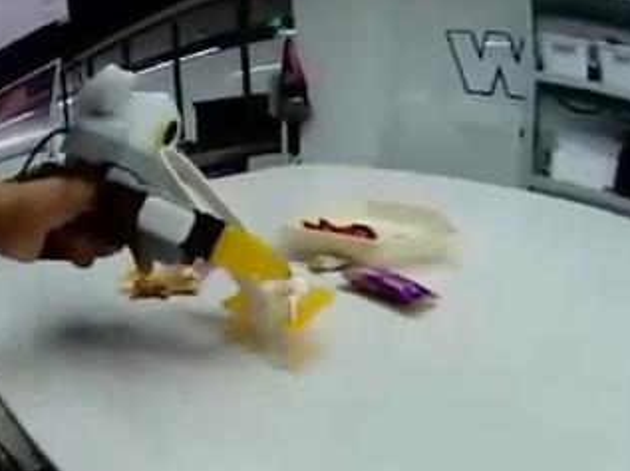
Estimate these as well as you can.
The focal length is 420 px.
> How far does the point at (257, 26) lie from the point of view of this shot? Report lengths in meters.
3.4 meters.
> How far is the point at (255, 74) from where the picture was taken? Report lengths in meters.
3.5 meters.
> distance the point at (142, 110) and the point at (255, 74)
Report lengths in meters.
3.5 meters.
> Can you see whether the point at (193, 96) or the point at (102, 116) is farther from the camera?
The point at (193, 96).
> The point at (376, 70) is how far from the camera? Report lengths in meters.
2.6 meters.
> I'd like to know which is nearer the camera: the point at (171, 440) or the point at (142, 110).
The point at (171, 440).
